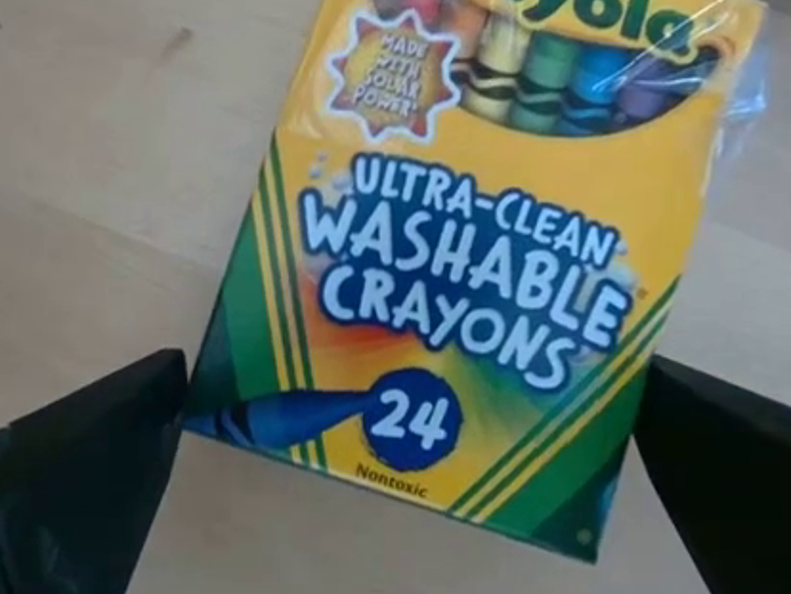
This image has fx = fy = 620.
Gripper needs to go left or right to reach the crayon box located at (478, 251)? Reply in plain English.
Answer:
Right, I think.
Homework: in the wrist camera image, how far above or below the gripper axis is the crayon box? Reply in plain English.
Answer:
2.6 cm up in the wrist view.
